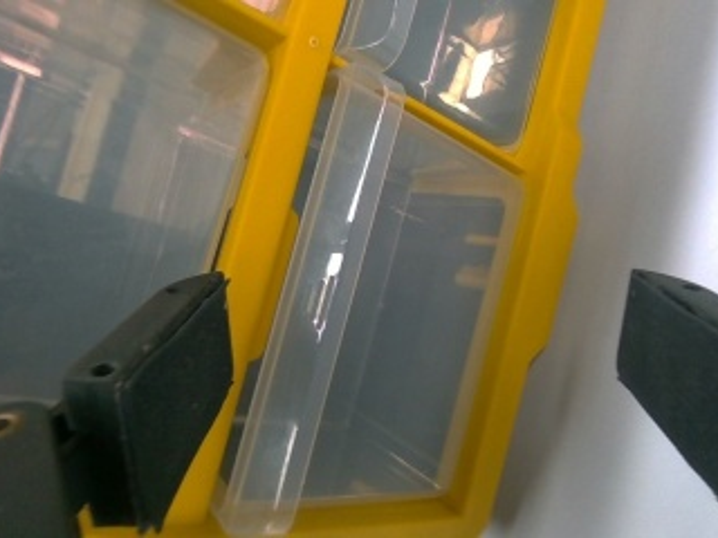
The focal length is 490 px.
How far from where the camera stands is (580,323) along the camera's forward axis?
16.7 cm

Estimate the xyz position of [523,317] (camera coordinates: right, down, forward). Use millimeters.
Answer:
(56, 16, 164)

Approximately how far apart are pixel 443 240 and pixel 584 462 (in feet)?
0.28

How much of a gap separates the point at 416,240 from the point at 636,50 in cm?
11.2

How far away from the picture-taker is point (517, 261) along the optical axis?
0.17 m

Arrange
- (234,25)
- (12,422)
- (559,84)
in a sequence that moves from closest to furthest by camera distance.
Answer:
(12,422) → (234,25) → (559,84)

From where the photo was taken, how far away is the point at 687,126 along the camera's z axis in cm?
15.2

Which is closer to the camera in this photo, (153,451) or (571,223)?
(153,451)

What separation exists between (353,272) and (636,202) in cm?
10.6

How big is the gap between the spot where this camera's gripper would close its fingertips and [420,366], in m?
0.05

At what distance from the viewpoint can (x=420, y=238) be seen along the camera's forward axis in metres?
0.15

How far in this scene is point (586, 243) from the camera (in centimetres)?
17.2

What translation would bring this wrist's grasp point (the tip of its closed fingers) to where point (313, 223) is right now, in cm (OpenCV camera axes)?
(-2.5, -1.9, 0.9)

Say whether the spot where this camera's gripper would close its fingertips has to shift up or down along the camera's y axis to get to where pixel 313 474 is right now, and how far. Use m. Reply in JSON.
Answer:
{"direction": "down", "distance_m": 0.049}

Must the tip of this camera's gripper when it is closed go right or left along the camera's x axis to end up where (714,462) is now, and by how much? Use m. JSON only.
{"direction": "right", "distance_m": 0.043}

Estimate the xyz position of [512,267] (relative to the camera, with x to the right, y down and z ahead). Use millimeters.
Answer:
(53, 0, 166)

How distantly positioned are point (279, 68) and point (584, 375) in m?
0.14

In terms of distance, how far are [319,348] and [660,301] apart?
74 mm

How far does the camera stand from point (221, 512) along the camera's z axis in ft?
0.39

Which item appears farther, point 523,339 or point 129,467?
point 523,339

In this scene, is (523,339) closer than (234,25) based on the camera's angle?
No

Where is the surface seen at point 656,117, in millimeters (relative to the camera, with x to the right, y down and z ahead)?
(101, -51, 161)

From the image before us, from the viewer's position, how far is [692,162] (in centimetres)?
14.9

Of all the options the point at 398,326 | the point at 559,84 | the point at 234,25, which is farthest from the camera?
the point at 559,84

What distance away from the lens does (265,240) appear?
4.71 inches

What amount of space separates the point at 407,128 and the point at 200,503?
0.372 feet

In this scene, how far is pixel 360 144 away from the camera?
122 millimetres
